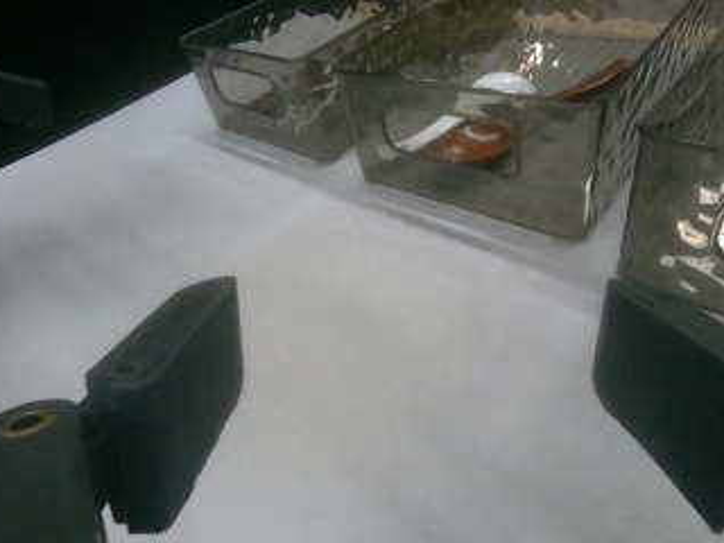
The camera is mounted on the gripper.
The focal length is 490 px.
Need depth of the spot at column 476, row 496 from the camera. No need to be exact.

17 cm.

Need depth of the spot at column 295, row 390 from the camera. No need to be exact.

22 cm.

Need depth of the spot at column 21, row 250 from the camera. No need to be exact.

36 cm.

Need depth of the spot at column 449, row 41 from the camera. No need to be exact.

37 cm.

